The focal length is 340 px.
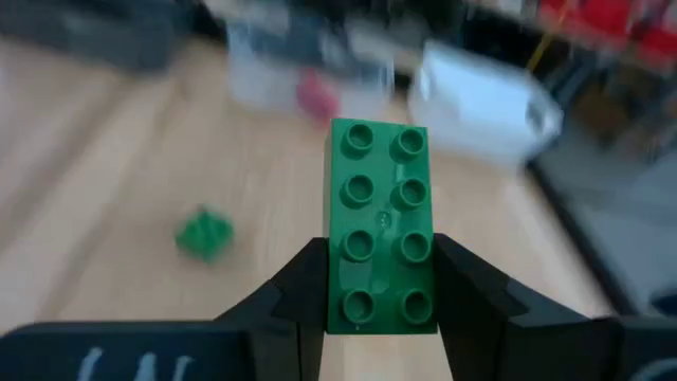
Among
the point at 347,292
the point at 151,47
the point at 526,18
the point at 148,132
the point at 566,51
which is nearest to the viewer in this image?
the point at 347,292

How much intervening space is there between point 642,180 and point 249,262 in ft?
11.099

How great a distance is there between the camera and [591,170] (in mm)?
2459

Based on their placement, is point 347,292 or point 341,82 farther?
point 341,82

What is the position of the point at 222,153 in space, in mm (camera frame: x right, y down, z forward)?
(-112, -37, 327)

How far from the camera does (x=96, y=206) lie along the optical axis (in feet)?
0.820

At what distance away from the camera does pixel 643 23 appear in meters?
2.005

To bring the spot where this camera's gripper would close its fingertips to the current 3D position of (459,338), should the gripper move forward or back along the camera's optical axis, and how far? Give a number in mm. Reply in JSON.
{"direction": "back", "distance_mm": 32}

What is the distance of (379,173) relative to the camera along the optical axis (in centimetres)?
10.4

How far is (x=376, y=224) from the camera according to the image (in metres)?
0.100

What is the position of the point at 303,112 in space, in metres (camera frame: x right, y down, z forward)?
(-0.042, -0.091, 0.388)

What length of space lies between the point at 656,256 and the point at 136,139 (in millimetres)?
2584

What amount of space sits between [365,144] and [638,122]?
347.3 centimetres

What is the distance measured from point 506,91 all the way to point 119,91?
1.662 ft

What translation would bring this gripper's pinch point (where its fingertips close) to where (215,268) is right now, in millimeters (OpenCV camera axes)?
(-100, 36, 137)

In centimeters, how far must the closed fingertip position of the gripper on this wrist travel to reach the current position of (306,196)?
22.0

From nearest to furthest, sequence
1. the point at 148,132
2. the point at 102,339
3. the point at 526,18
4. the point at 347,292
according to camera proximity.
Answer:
the point at 102,339
the point at 347,292
the point at 148,132
the point at 526,18

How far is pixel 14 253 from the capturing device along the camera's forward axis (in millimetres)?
212

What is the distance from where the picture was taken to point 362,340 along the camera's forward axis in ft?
0.801

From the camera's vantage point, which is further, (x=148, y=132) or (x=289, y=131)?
(x=289, y=131)

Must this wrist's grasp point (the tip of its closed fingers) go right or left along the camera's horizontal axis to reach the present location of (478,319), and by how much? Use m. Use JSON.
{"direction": "right", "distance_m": 0.017}

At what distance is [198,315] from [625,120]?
11.316ft

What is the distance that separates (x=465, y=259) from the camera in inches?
3.42

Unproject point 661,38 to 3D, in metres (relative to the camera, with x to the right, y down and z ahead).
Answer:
(1.930, -0.926, 2.048)

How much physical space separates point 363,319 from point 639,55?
9.466 feet

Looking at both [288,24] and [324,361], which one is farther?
[288,24]

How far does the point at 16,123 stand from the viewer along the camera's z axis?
10.95 inches
